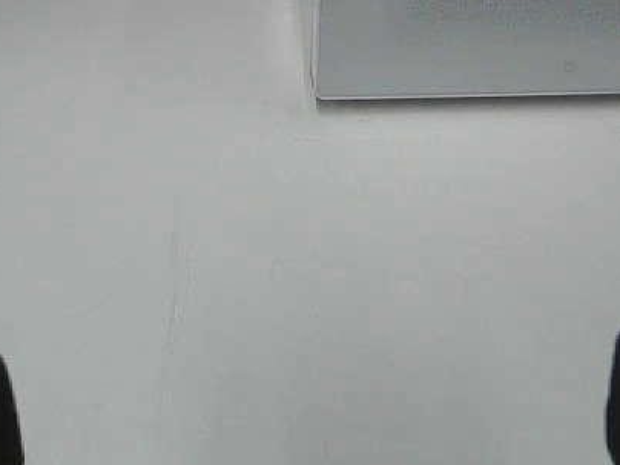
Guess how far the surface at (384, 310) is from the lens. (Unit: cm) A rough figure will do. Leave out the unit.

43

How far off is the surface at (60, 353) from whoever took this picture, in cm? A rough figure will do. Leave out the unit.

41

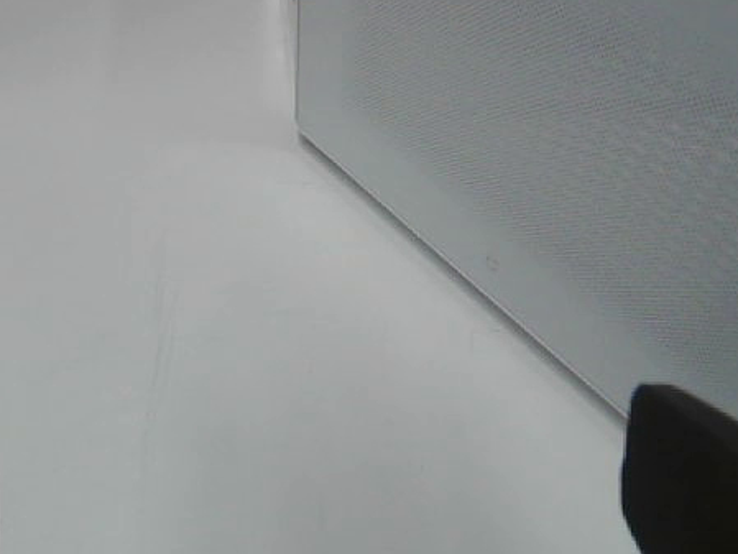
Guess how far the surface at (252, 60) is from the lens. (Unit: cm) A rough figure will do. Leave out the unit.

59

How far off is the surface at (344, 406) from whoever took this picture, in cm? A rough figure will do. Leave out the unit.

41

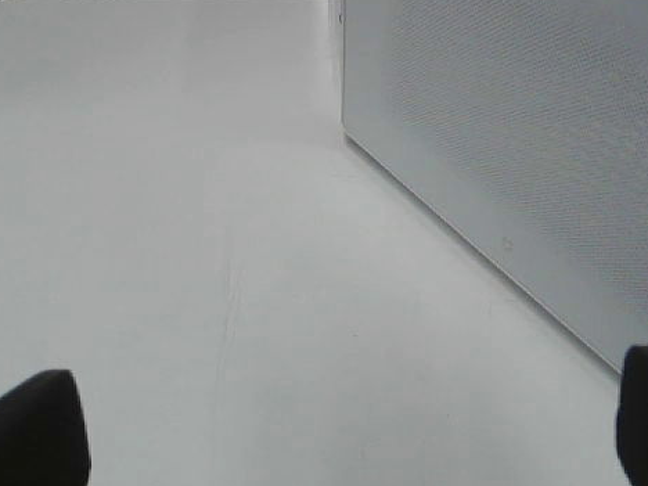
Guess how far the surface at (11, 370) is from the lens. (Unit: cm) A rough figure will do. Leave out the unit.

41

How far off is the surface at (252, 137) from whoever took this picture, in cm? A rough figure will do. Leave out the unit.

54

